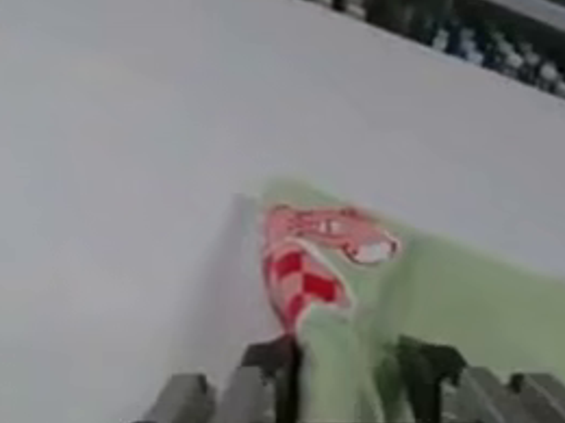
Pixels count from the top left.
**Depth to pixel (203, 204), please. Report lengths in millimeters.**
306mm

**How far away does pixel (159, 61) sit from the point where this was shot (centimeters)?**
39.5cm

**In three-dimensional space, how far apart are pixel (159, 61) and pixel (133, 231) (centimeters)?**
14.8cm

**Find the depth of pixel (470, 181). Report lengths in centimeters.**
42.0cm

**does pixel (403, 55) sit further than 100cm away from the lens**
no

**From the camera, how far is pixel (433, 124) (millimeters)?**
467mm

